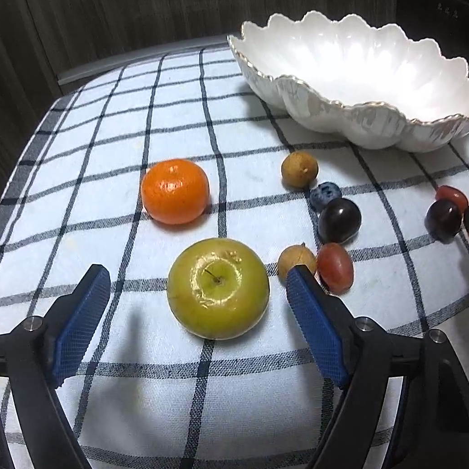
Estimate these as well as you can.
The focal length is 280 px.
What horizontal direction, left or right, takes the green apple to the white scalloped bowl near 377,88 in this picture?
Right
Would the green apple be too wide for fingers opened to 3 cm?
Yes
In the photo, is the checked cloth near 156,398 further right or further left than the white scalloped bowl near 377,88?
Left
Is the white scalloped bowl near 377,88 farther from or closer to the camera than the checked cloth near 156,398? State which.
Farther
